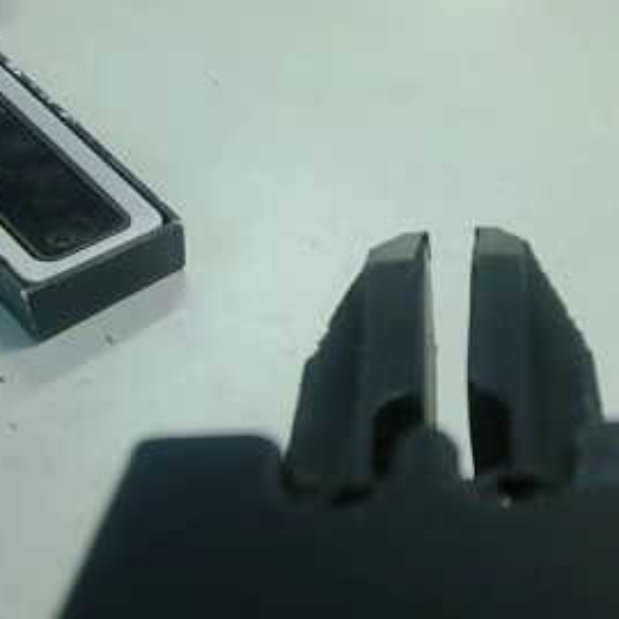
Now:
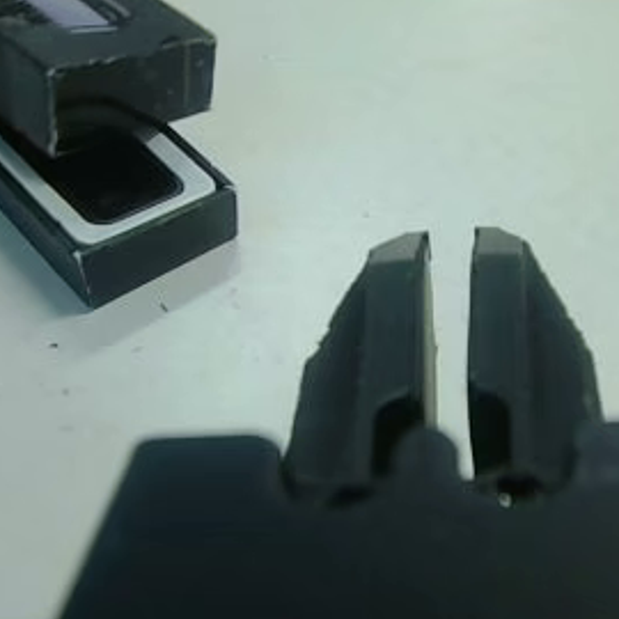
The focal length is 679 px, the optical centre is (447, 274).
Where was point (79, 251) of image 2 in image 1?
[24, 288]
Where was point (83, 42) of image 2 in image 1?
moved
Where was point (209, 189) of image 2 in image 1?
[156, 223]
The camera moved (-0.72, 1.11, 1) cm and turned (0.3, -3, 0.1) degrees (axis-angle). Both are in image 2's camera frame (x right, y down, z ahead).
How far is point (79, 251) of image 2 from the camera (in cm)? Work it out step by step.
Same point in image 1: (24, 288)
Lens distortion: small
Corrected for the turn = (24, 288) rotated by (-0.3, 3, -0.1) degrees = (72, 292)
Shift in y = 292 - 251 = 41 px
Pixels from centre = 292 - 274 = 18 px
Depth = (focal length * move down - pixels from centre * move ahead) / shift = (679 * 1.11 - 18 * 1) / 41 = (753.69 - 18) / 41 = 735.69 / 41 = 17.9 cm
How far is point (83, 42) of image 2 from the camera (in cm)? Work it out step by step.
Same point in image 1: it moved, so can't triangulate
Depth: about 17.8 cm
